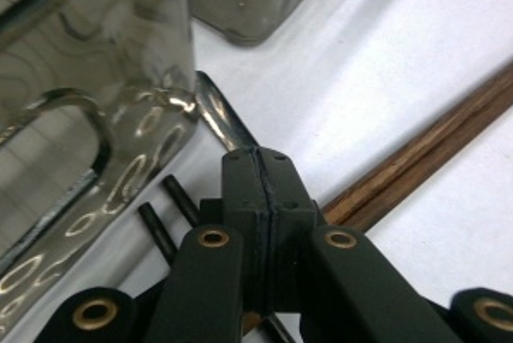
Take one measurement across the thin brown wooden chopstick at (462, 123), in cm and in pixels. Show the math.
Physical size ≈ 1.1 cm
Edge pixels: (452, 109), (473, 137)
Size in the image = √((473 − 452)² + (137 − 109)²) = 35 px
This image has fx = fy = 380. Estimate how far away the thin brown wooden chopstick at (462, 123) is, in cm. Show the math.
Distance from the camera = focal length × physical size / size in the image = 380 × 1.1 / 35 = 11.9 cm
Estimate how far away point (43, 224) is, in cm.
8.0
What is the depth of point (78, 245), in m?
0.103
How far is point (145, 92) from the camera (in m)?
0.082
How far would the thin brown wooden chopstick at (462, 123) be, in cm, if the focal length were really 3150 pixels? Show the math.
Distance from the camera = focal length × physical size / size in the image = 3150 × 1.1 / 35 = 99.0 cm
